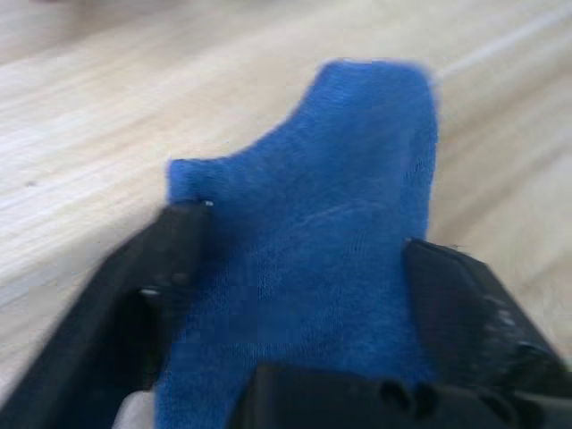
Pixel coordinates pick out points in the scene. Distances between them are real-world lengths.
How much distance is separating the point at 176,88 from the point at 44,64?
52mm

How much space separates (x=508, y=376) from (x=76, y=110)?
15.3 cm

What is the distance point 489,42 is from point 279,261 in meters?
0.147

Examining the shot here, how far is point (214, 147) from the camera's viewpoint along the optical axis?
127 millimetres

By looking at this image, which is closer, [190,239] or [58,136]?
[190,239]

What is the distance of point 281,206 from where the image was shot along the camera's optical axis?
0.336 feet

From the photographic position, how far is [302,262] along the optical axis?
97 mm

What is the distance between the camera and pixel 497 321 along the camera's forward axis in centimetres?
6.7

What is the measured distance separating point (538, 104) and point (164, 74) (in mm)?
157

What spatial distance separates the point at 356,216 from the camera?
0.340 feet

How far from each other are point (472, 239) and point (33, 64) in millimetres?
176

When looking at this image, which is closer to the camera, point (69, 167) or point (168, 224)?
point (168, 224)

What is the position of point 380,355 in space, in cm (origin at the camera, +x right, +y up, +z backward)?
(2.5, -3.7, -9.2)

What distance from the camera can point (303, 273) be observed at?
0.096 meters

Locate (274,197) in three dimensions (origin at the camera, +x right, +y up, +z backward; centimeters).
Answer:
(-0.3, 0.5, -10.3)

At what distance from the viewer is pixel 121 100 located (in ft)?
0.438

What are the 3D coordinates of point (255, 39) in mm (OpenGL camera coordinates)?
(-13, 73, -147)

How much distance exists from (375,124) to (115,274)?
9.0 cm

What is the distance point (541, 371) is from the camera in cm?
6.1

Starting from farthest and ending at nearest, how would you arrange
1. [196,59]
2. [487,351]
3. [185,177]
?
[196,59]
[185,177]
[487,351]

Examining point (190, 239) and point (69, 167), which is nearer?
point (190, 239)

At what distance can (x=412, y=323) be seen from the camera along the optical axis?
9.5 centimetres

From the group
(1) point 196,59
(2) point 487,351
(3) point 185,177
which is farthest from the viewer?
(1) point 196,59
